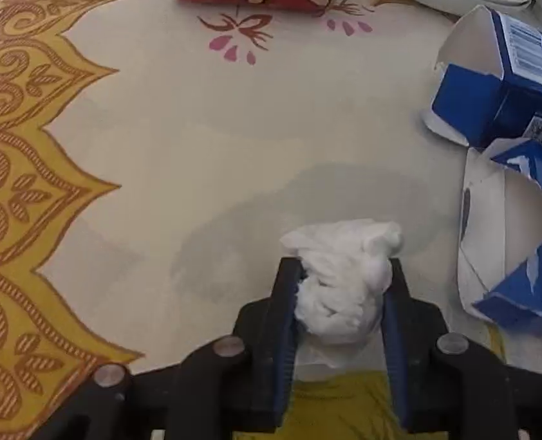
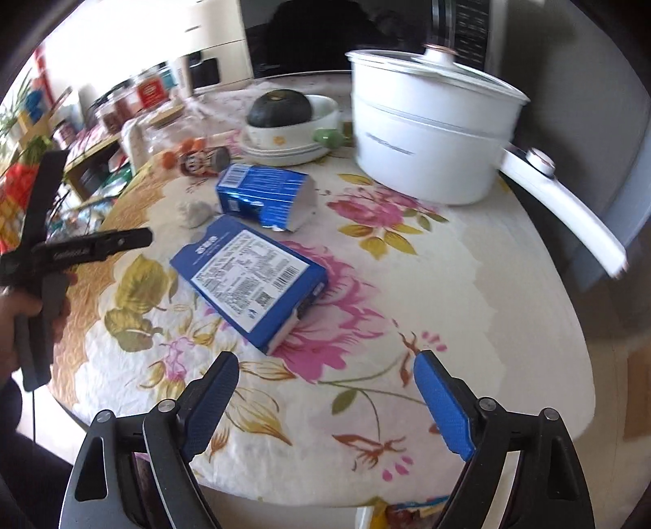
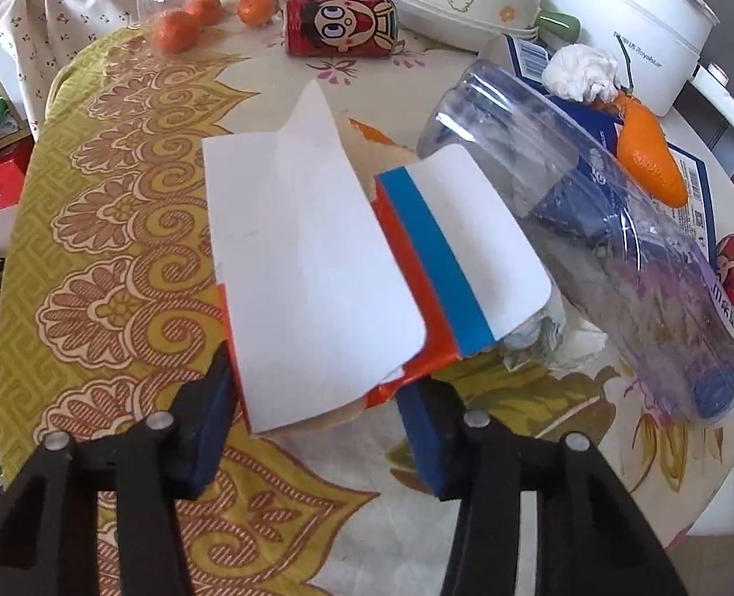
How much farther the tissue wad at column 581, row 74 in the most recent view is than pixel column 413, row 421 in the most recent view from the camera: 6 centimetres.
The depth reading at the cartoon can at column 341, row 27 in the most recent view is 21 centimetres.
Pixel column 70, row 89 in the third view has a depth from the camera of 20 centimetres.
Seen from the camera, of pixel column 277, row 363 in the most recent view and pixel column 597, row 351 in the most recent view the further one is pixel column 597, row 351 in the most recent view.
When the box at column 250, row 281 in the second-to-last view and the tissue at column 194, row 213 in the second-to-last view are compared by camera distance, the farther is the tissue.
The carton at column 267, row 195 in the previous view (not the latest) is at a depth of 26 centimetres.
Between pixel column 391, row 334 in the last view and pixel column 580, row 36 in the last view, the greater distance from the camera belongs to pixel column 580, row 36 in the last view.
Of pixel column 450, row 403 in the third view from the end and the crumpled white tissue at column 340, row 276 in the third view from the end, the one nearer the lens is pixel column 450, row 403 in the third view from the end.
